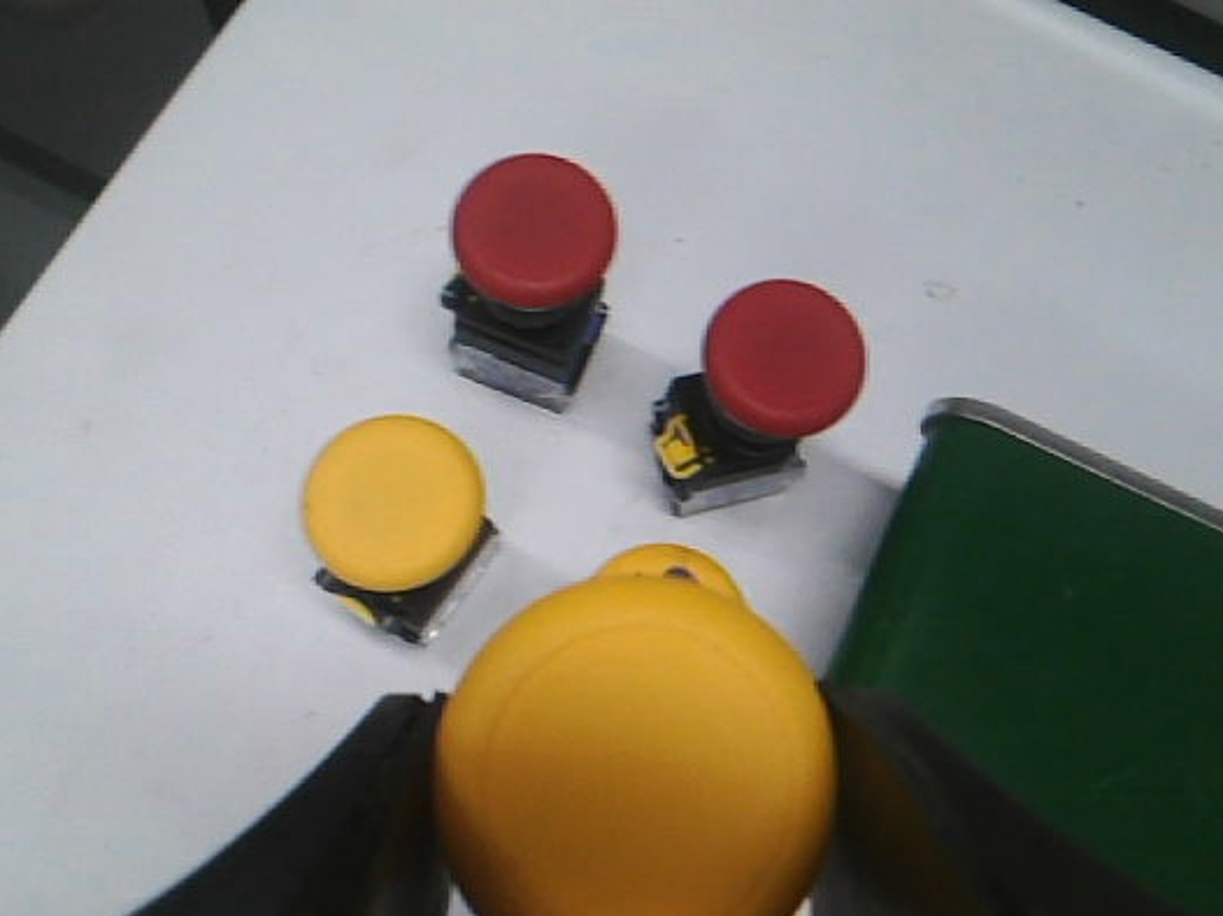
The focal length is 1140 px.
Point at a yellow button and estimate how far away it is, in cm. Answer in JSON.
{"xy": [396, 489], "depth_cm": 24.0}
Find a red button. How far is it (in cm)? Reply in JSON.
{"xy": [535, 219], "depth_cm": 26.1}
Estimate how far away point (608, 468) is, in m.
0.323
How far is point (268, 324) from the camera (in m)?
0.327
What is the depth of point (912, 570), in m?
0.253
